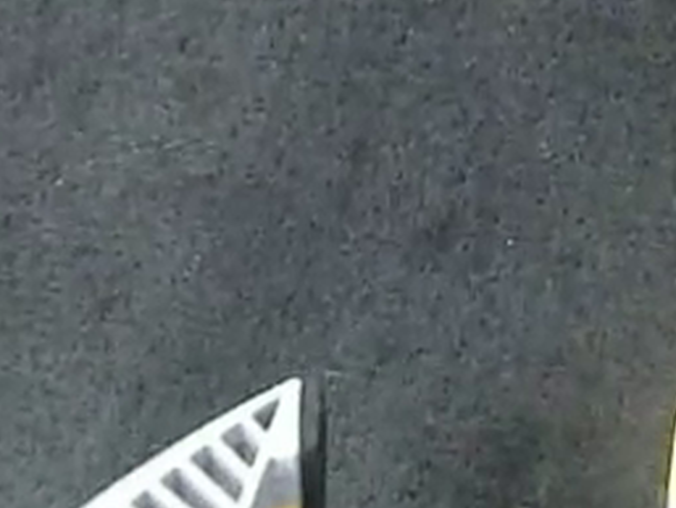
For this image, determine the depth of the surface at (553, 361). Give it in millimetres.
about 167mm

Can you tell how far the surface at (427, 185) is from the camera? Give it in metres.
about 0.17m

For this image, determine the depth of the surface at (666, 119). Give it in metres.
about 0.18m

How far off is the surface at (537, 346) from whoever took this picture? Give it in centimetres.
about 17cm

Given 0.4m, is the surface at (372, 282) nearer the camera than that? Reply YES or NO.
YES

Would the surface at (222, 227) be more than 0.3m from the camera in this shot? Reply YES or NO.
NO

